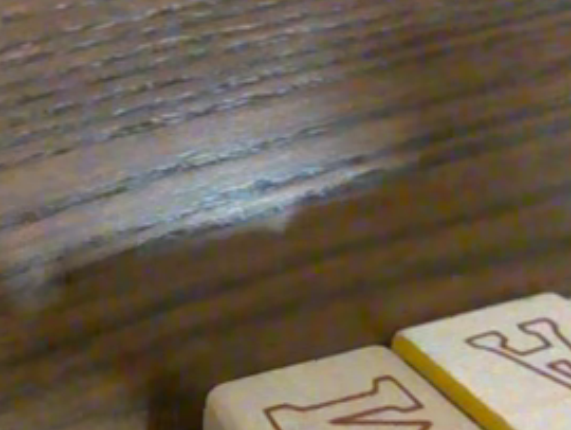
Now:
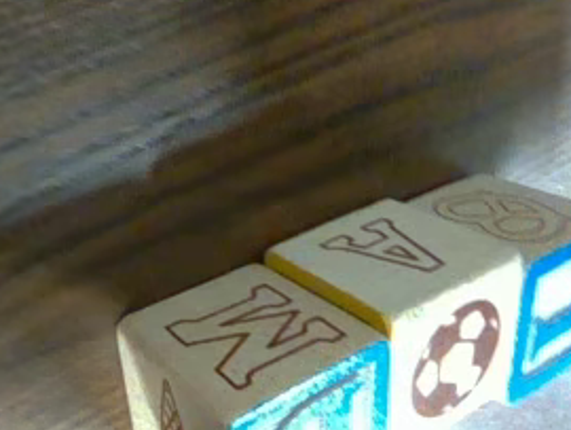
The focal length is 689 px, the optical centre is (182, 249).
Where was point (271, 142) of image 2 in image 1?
[464, 210]
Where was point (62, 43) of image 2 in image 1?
[259, 61]
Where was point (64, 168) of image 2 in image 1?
[228, 204]
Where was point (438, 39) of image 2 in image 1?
out of view
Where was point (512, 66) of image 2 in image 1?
out of view
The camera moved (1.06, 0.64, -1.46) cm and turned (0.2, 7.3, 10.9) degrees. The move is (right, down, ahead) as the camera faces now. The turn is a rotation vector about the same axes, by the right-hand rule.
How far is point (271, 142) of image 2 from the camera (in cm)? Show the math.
In image 1: (464, 210)
Lens distortion: small
With the camera's turn undone = (464, 210) rotated by (-0.2, -7.3, -10.9) degrees = (355, 172)
Shift in x = 355 − 271 = 84 px
Pixels from centre = 355 − 182 = 173 px
Depth = (focal length × move right − pixels from centre × move ahead) / shift = (689 × 1.06 − 173 × (-1.46)) / 84 = (730.34 − (-252.58)) / 84 = 982.92 / 84 = 11.7 cm
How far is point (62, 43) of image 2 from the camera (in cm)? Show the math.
In image 1: (259, 61)
Lens distortion: small
With the camera's turn undone = (259, 61) rotated by (-0.2, -7.3, -10.9) degrees = (135, 61)
Shift in x = 135 − 62 = 73 px
Pixels from centre = 135 − 182 = -47 px
Depth = (focal length × move right − pixels from centre × move ahead) / shift = (689 × 1.06 − (-47) × (-1.46)) / 73 = (730.34 − 68.62) / 73 = 661.72 / 73 = 9.1 cm
